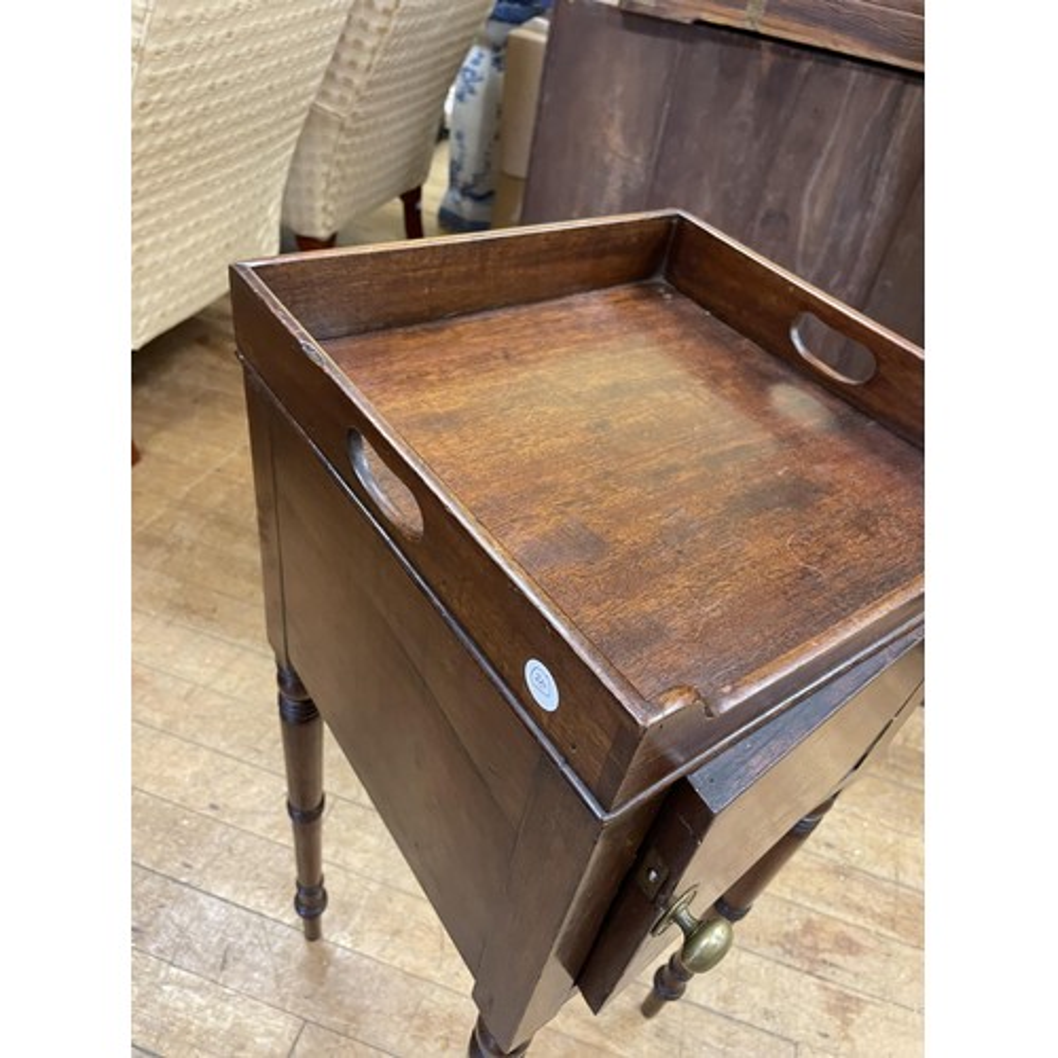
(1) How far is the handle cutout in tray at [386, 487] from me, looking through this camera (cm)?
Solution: 68.0
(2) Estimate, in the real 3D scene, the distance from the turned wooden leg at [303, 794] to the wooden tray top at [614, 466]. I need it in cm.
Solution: 39.4
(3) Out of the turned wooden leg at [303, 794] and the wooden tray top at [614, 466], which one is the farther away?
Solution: turned wooden leg
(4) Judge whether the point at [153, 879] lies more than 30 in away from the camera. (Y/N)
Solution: Y
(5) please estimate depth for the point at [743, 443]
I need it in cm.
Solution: 76.0
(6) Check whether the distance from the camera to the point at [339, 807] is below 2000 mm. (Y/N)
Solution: Y
